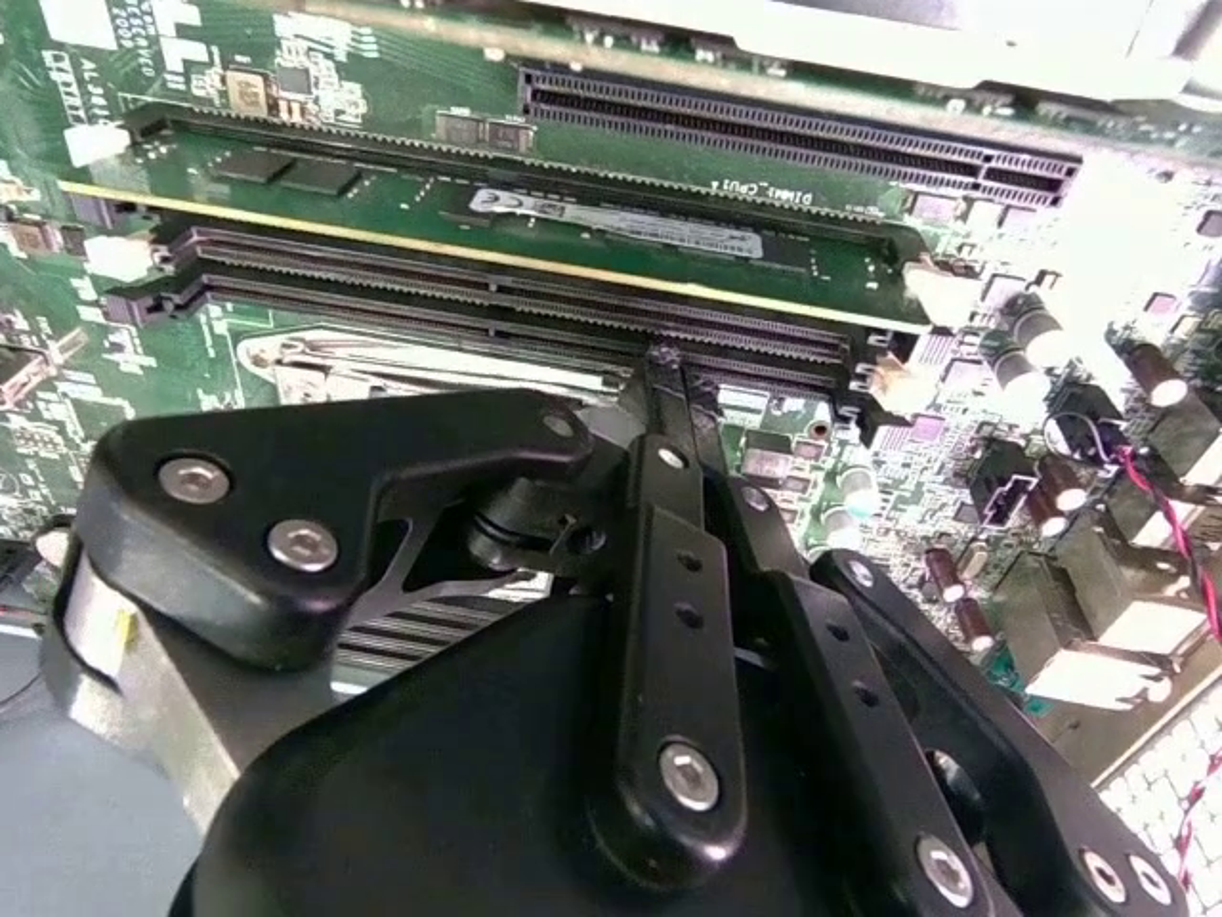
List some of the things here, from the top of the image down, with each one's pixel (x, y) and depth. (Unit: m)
- green computer motherboard: [210, 205], 0.112 m
- green RAM module: [778, 260], 0.121 m

